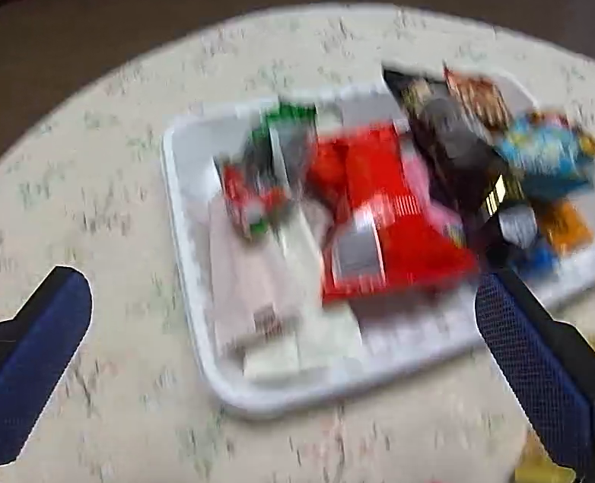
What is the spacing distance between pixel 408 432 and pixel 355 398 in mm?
33

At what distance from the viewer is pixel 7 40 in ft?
4.549

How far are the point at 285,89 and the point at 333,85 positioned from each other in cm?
4.0

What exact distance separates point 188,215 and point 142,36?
4.374ft

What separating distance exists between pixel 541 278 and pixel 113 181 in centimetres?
28.7

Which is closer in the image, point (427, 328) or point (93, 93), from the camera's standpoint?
point (427, 328)

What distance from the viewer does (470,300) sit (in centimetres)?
25.5

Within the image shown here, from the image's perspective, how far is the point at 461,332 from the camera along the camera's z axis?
0.730 ft

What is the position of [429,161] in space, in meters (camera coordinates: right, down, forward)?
(0.080, -0.046, 0.274)

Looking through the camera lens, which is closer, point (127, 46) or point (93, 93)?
point (93, 93)

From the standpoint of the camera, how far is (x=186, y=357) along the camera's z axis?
241 mm

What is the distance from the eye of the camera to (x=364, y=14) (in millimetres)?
464

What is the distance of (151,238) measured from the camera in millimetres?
286

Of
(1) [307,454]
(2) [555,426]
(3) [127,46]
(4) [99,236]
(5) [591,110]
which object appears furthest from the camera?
(3) [127,46]

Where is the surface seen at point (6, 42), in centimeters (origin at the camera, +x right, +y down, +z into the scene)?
(-108.7, -68.3, 137.9)

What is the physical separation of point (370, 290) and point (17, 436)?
18.1cm

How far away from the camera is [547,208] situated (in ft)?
0.946

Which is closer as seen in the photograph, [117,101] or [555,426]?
[555,426]

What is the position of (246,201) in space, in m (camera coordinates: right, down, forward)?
(-0.027, -0.021, 0.247)

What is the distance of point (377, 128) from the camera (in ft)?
0.914

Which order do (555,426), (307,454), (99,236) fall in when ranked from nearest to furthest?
(555,426) → (307,454) → (99,236)

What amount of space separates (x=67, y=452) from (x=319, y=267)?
164mm

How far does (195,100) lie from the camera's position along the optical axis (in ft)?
1.210
